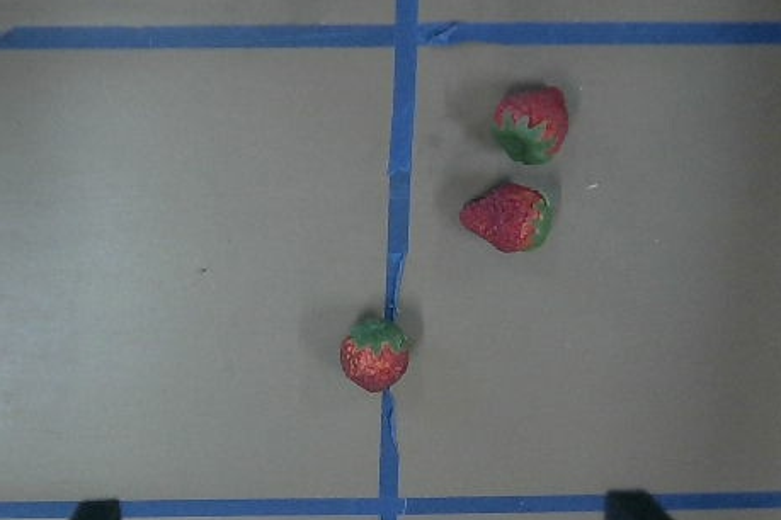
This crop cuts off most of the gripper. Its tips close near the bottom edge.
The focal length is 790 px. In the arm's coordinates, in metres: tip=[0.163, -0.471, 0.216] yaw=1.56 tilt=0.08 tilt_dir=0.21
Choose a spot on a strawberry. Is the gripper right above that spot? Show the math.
Strawberry: at (509, 216)
Spot straight below the gripper: (319, 266)
Offset right in the picture ~ 0.082 m
Offset up in the picture ~ 0.026 m
Picture right, in the arm's axes = (cos(yaw), sin(yaw)) = (cos(1.56), sin(1.56)) = (0.011, 1.000)
Picture up, in the arm's axes = (-sin(yaw), cos(yaw)) = (-1.000, 0.011)
Move = offset right * picture right + offset up * picture up = 0.082 * (0.011, 1.000) + 0.026 * (-1.000, 0.011) = (-0.025, 0.082) m
New position = tip + move = (0.163, -0.471) + (-0.025, 0.082) = (0.138, -0.389) m
Distance to move = sqrt((-0.025)**2 + 0.082**2) = 0.086 m
Lined up (within 0.02 m)? 0.086 >= 0.02, so no
